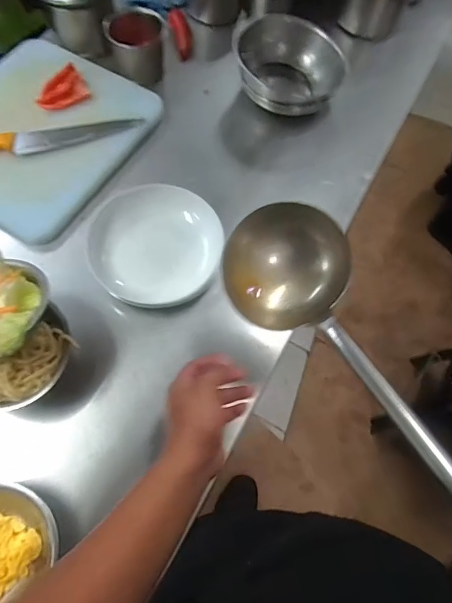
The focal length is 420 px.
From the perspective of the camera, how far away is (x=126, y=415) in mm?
643

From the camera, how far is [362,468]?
140.6 centimetres

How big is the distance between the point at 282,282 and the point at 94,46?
758 millimetres

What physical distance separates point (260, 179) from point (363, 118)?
0.270m

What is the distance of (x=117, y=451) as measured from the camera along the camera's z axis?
24.69 inches

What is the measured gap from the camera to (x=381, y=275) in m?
1.740

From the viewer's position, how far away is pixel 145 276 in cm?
68.2

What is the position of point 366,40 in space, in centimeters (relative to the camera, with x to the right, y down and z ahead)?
(33.7, -62.5, 100.9)

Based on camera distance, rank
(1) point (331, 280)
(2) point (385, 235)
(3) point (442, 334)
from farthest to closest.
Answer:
(2) point (385, 235) > (3) point (442, 334) > (1) point (331, 280)

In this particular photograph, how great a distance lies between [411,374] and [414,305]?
0.881 feet

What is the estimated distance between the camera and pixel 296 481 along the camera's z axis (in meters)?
1.386

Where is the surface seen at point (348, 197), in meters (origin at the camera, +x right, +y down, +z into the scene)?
(0.237, -0.203, 0.817)

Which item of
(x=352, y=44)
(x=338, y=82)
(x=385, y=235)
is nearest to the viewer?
(x=338, y=82)

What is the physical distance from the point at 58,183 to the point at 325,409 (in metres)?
1.126

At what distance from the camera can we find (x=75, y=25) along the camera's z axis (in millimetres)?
869

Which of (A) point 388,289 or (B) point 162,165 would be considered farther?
(A) point 388,289

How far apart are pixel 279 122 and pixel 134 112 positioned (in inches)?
11.90

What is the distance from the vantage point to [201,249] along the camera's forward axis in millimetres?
699

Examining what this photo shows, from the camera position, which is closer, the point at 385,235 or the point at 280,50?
the point at 280,50

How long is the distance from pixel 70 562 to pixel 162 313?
1.240ft

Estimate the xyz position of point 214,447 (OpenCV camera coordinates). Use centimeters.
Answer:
(-1.2, 15.1, 43.7)

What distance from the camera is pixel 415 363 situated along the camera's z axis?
1.585 metres

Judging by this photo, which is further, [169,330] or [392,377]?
[392,377]
